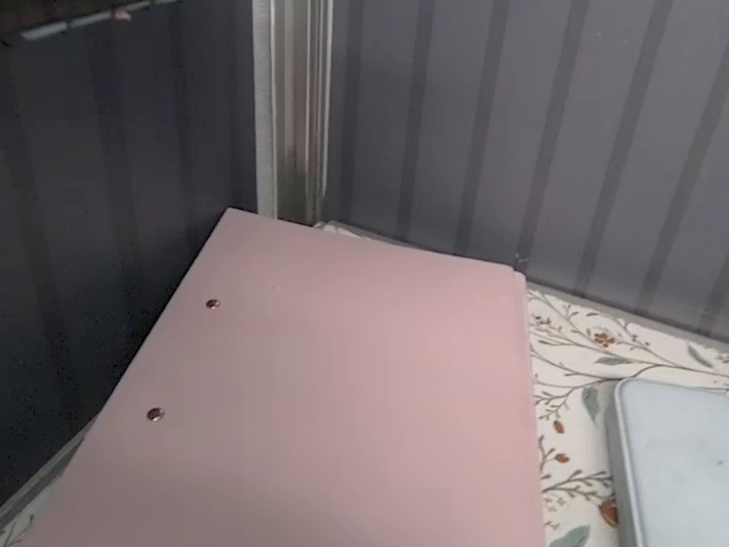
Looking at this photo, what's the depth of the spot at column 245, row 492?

approx. 343 mm

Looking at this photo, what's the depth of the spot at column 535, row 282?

approx. 546 mm

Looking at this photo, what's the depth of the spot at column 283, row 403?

approx. 386 mm

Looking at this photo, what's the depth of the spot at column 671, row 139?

approx. 430 mm

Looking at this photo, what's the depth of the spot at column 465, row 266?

approx. 509 mm

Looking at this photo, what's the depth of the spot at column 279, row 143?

approx. 558 mm

